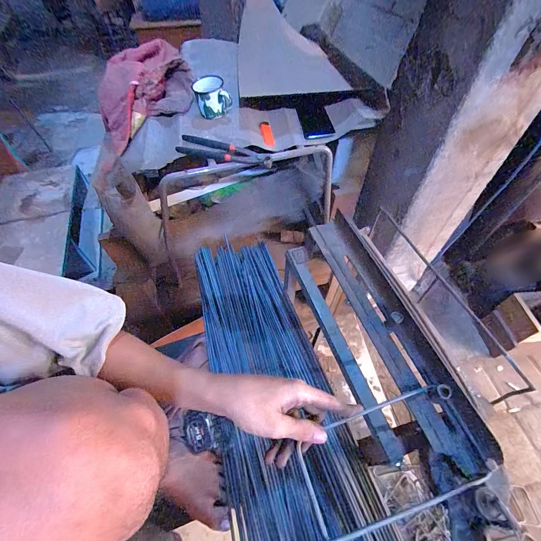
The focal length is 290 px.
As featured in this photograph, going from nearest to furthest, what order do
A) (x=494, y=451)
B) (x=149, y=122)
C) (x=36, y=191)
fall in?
(x=494, y=451) → (x=149, y=122) → (x=36, y=191)

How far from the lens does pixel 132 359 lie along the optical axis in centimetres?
33.8

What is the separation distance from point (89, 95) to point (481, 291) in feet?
9.245

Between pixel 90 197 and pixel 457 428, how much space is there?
167.0cm

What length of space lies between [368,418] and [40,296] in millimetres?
419

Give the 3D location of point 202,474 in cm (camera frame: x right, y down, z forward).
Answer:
(-11.8, 35.3, 49.4)

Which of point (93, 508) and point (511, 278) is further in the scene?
point (511, 278)

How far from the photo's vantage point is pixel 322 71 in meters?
1.285

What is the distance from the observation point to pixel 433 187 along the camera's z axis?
2.434 feet

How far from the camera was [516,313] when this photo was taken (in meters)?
1.051

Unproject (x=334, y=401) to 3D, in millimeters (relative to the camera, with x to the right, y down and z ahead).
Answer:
(69, 142, 310)

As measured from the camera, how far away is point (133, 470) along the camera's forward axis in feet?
0.564

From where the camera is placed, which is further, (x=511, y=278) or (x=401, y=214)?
(x=511, y=278)

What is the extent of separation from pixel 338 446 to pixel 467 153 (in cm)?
70.7

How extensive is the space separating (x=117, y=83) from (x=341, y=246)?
83.8 cm

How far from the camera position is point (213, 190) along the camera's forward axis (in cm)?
108.7

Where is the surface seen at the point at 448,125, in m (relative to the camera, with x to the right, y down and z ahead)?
(0.386, -0.314, 0.620)

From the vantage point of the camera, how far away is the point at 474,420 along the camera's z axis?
1.048 ft

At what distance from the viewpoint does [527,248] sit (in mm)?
1106

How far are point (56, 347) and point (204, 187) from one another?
0.858 meters

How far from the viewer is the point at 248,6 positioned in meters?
0.961

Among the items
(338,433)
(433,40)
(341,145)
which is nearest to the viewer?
(338,433)

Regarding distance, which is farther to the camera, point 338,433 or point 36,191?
point 36,191
